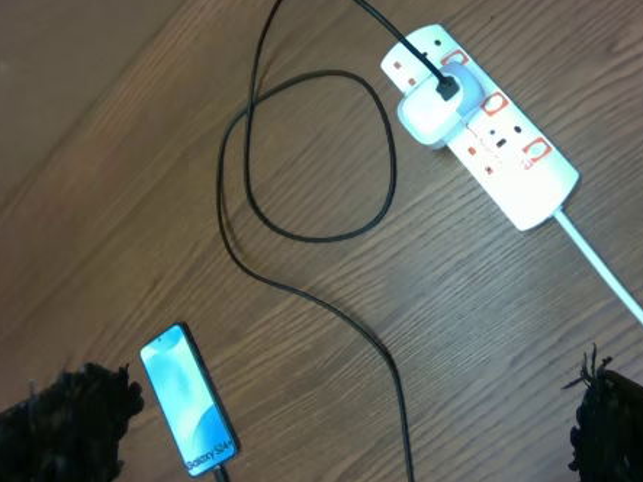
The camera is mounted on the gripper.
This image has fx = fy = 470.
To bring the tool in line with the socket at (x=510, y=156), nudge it right.
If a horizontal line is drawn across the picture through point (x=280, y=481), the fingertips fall above it.
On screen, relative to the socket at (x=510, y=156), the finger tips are lower.
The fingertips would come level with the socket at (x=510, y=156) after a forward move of 30.9 cm.
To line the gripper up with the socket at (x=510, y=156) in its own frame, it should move 12.5 cm right and 4.4 cm down.
